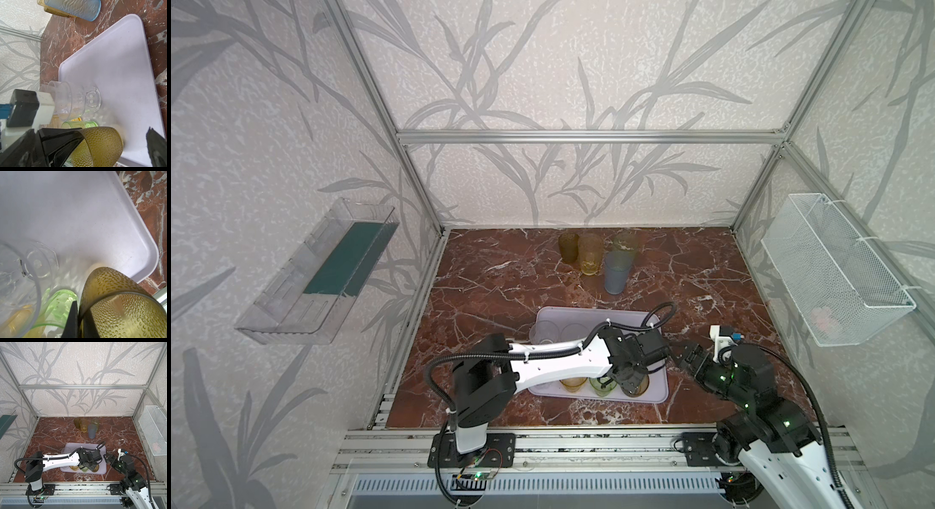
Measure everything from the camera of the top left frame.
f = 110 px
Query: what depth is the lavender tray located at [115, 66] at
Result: 10.2 inches
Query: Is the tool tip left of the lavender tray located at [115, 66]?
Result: yes
